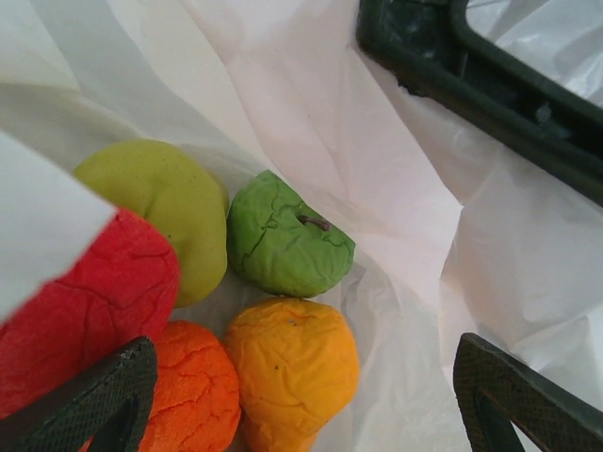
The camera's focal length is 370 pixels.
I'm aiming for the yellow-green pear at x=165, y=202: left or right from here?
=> left
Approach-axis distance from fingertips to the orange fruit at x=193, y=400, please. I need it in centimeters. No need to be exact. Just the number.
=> 2
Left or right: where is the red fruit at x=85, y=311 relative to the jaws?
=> left
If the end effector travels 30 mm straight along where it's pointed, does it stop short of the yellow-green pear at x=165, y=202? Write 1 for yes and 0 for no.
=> 1
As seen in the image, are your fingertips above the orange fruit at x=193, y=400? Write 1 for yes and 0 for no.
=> 1
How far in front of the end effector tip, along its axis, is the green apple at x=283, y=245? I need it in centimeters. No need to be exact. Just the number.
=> 8
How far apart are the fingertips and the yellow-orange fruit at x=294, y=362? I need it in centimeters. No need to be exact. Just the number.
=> 6
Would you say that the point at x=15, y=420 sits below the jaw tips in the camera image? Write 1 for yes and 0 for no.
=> 1
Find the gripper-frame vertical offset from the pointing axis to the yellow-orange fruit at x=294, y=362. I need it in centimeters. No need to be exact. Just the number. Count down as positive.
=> 5
